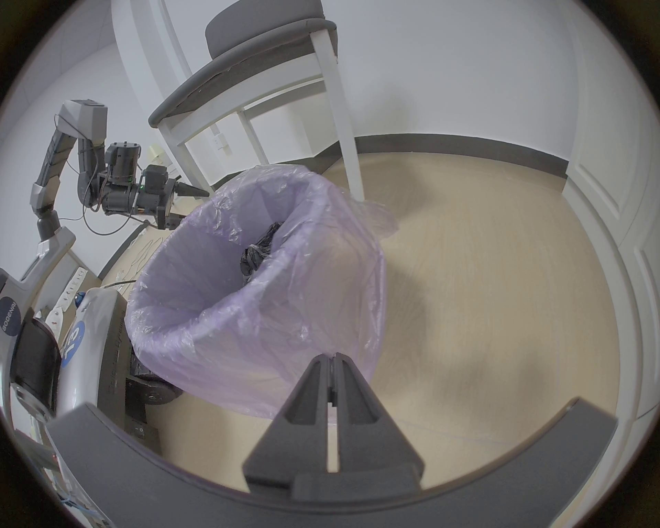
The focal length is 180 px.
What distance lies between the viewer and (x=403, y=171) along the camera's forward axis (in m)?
0.627

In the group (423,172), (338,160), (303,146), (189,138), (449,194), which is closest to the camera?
(189,138)

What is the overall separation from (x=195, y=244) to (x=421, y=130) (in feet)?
3.166

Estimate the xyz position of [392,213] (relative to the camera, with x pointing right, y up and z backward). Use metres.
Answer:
(0.173, 0.138, -0.471)

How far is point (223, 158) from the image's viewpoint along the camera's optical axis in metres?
1.002

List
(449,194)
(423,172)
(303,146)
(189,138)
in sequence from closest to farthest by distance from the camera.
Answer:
(189,138) → (449,194) → (423,172) → (303,146)

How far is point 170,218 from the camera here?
0.767ft

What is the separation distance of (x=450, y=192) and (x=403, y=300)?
0.415m

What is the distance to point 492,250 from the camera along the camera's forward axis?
12.18 inches

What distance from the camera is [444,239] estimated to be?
1.207 ft

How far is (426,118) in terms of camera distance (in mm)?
599

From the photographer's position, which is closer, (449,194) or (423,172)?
(449,194)

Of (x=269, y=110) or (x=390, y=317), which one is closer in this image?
(x=390, y=317)

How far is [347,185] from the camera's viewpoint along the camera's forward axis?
0.651 metres

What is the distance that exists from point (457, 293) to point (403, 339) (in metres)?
0.134

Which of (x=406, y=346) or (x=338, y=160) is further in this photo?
(x=338, y=160)

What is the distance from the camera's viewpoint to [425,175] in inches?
22.48

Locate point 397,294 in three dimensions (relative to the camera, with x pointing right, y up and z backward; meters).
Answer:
(0.127, -0.057, -0.318)

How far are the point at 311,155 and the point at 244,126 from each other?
0.312 m

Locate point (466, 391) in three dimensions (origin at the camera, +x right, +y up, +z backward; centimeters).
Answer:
(19.8, -18.5, -18.3)

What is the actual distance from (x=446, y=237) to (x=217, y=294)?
0.474 meters

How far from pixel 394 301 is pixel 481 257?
0.221 m

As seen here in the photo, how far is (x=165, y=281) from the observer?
0.172 metres
